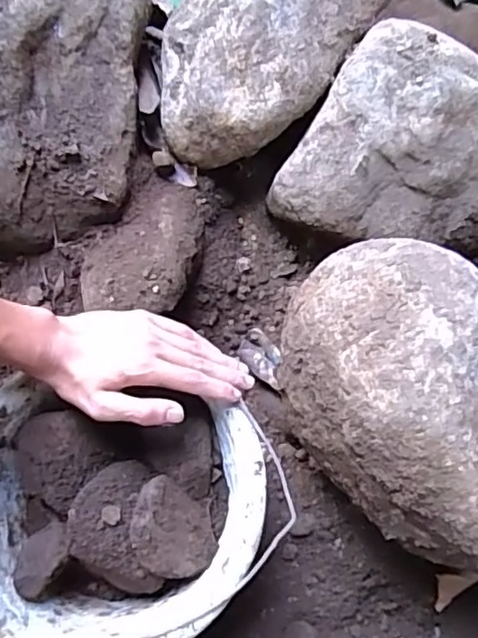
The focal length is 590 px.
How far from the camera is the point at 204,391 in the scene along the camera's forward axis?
0.472m

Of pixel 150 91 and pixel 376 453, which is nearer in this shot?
pixel 376 453

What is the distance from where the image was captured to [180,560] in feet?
1.579

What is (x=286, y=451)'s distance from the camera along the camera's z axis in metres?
0.633

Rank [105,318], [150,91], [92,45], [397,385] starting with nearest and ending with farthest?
[397,385] < [105,318] < [92,45] < [150,91]

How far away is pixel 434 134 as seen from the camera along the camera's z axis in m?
0.506

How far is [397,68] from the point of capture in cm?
49.8

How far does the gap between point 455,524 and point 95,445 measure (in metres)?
0.300

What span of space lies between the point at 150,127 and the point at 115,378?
31.1cm

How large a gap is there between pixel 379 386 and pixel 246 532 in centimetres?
15.6

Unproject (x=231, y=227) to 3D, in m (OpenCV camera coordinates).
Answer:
(-0.008, -0.105, 0.668)

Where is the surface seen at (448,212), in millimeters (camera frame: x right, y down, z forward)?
(200, -102, 544)

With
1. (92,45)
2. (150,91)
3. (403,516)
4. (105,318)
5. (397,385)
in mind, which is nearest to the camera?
(397,385)

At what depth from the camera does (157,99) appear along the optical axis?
63.1cm

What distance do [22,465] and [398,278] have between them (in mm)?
349

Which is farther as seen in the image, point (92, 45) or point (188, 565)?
point (92, 45)

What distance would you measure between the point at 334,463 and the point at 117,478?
0.181 meters

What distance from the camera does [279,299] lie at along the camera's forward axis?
65.3 cm

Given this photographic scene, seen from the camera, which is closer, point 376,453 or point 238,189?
point 376,453

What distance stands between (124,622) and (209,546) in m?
0.087

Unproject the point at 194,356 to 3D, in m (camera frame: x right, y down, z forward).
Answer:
(-0.036, 0.030, 0.489)

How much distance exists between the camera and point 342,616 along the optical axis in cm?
58.9

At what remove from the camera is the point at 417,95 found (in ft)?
1.629
